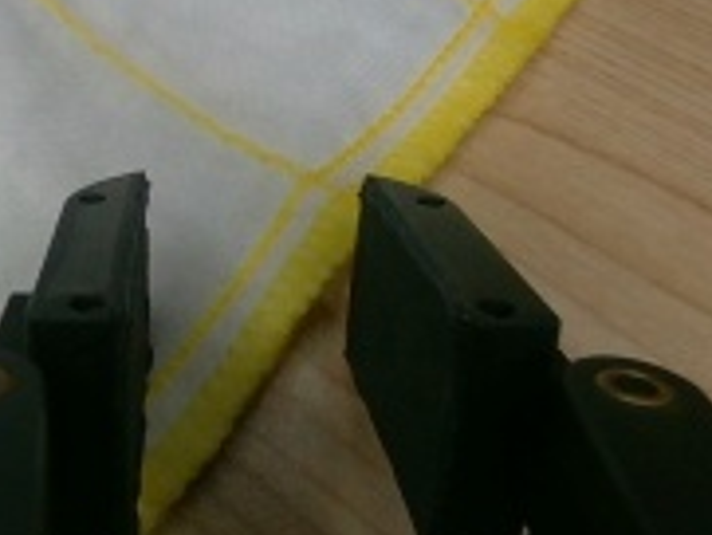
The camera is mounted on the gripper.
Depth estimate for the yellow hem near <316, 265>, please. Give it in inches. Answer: In this image, the depth of the yellow hem near <316, 265> is roughly 4.7 in.
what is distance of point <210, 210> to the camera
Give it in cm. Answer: Relative to the camera, point <210, 210> sits at a depth of 11.9 cm.
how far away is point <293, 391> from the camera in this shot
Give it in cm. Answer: Along the camera's viewing axis, point <293, 391> is 11.1 cm out.
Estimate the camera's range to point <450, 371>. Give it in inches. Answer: The distance from the camera to point <450, 371> is 2.9 in.
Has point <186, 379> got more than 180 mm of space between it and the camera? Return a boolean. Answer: False
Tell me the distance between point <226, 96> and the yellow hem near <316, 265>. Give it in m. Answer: The distance from point <226, 96> to the yellow hem near <316, 265> is 0.030 m.
